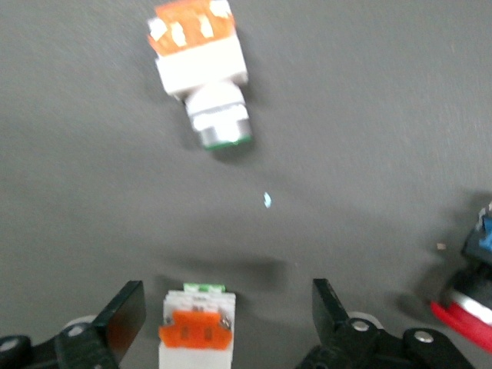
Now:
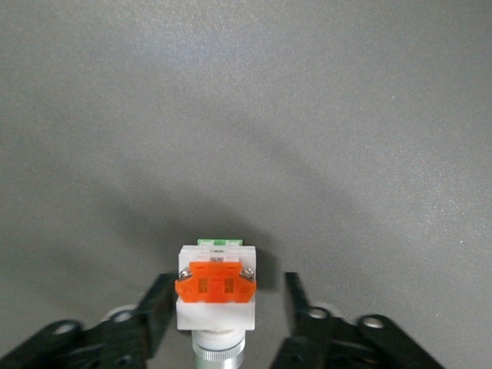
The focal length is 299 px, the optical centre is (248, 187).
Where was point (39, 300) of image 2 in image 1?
[39, 152]
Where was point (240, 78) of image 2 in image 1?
out of view
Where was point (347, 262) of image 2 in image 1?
[335, 14]
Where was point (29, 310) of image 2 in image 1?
[33, 167]
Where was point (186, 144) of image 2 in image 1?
out of view
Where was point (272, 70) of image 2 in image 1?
out of view
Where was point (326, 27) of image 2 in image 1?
out of view
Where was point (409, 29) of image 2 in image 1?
out of view
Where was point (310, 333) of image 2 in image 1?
on the gripper
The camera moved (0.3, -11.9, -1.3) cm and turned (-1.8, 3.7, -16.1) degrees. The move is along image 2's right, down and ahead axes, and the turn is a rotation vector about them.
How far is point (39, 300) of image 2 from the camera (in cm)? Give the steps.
Match in image 1: (39, 152)
Lens distortion: small
With the camera's turn undone = (39, 152) rotated by (1.8, -3.7, 16.1) degrees = (28, 78)
Shift in y = 78 − 300 = -222 px
Pixels from centre = 78 − 187 = -109 px
Depth = (focal length × move down − pixels from centre × move ahead) ÷ shift = (299 × (-11.9) − (-109) × (-1.3)) ÷ (-222) = (-3558.1 − 141.7) ÷ (-222) = -3699.8 ÷ (-222) = 16.7 cm
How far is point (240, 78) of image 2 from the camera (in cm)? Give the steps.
Match in image 1: out of view, so can't triangulate
Depth by eye ≈ 14.4 cm
